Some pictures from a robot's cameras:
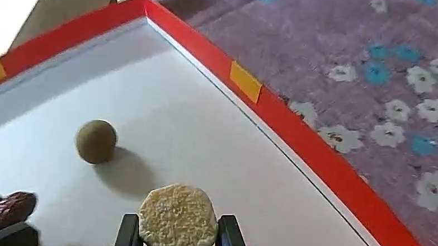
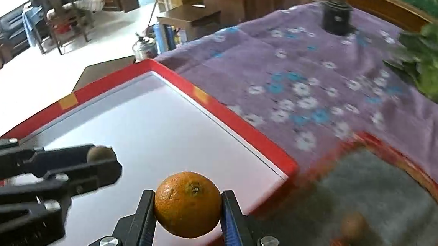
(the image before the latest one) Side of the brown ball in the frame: left.
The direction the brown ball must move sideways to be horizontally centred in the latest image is left.
